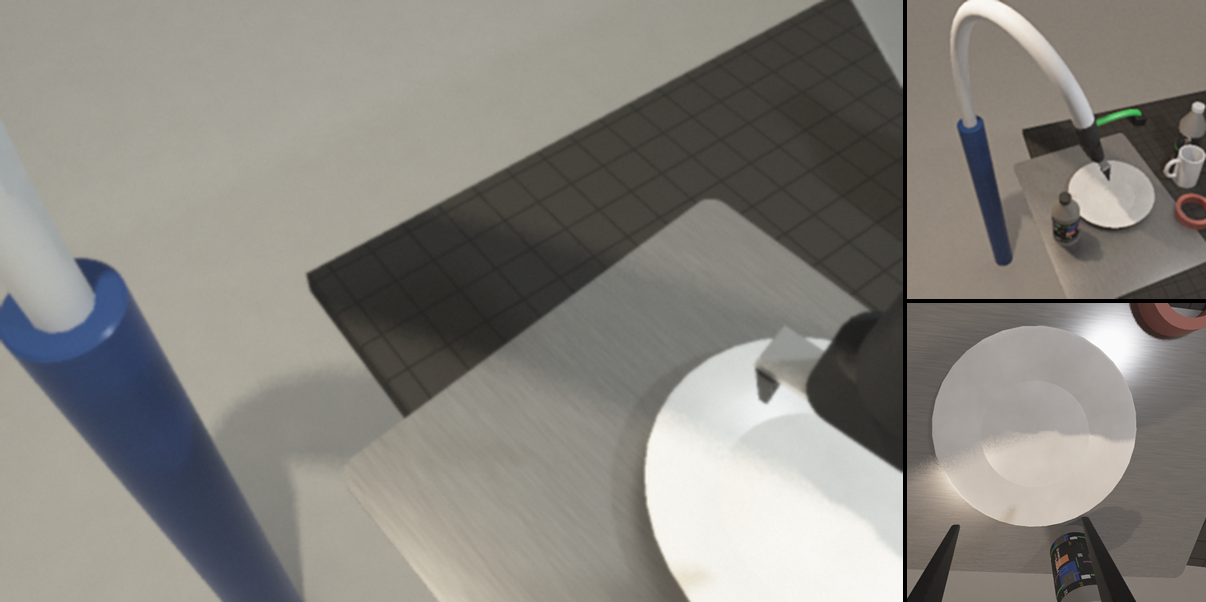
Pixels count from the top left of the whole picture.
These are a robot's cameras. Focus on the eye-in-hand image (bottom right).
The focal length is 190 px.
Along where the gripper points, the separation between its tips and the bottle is 0.02 m.
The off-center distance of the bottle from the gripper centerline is 0.05 m to the right.
